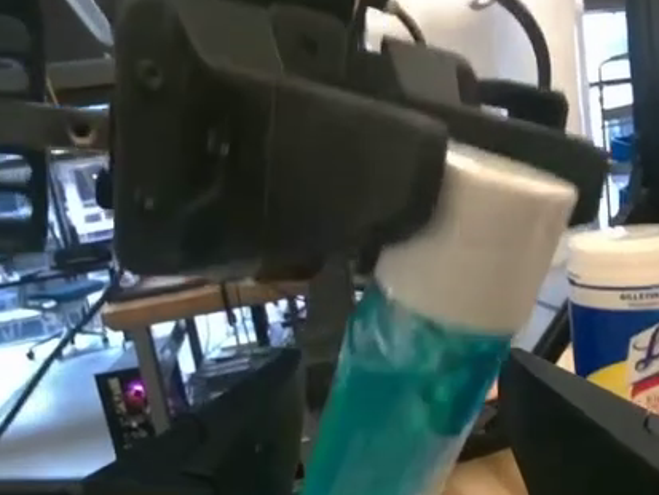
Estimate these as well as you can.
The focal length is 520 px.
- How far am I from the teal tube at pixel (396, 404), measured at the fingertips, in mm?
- 39 mm
